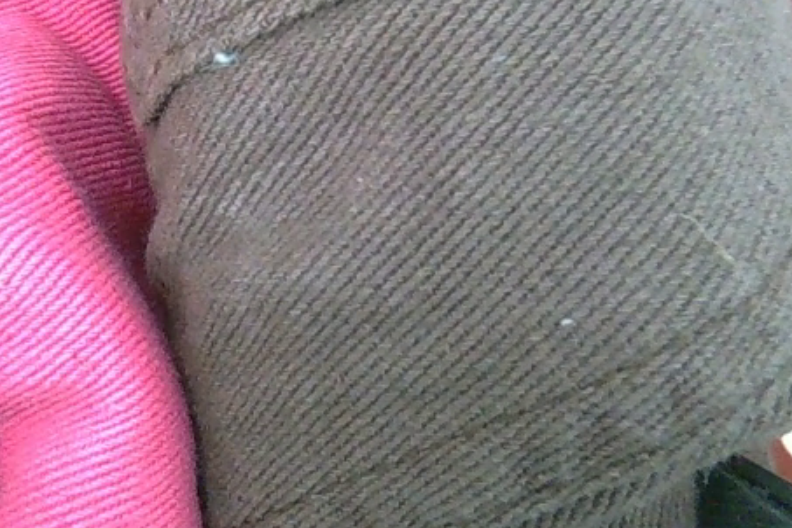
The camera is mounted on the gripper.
Q1. You're looking through the wrist camera. How would you move to aim straight at the ribbed fabric at 504,254, in centimetres?
A1. 1.8 centimeters right / 4.0 centimeters up

